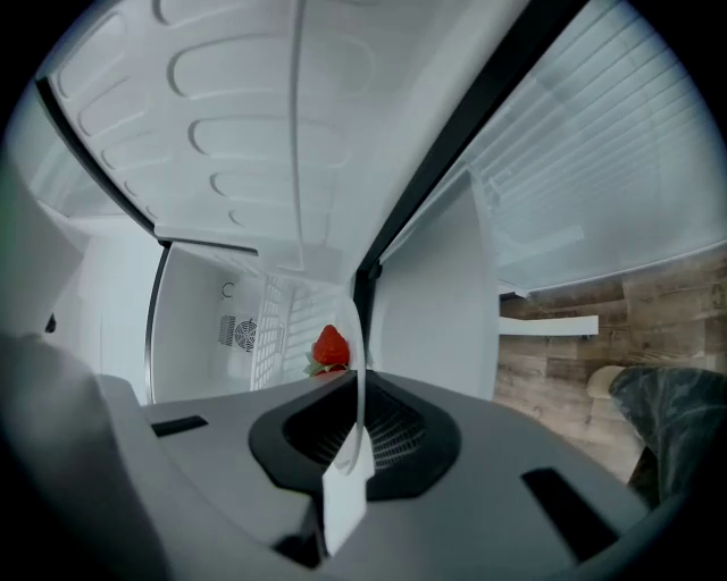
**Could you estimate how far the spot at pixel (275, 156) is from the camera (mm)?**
I'd estimate 115 mm.

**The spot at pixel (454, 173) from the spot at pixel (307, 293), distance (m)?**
It's about 0.472 m.

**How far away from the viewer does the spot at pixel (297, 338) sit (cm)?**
Looks like 48.2 cm.

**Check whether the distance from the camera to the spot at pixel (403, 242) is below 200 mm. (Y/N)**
N

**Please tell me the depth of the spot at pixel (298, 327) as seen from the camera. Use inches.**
About 19.2 in.

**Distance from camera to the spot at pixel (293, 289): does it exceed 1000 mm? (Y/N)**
N

